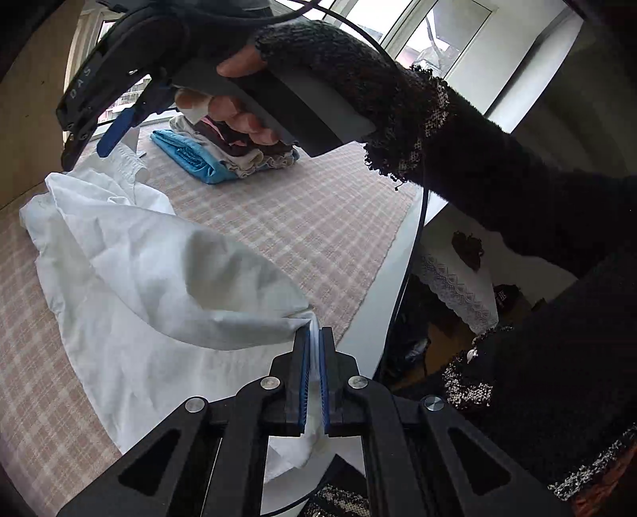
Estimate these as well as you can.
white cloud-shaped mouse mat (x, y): not visible
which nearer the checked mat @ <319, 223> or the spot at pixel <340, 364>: spot at pixel <340, 364>
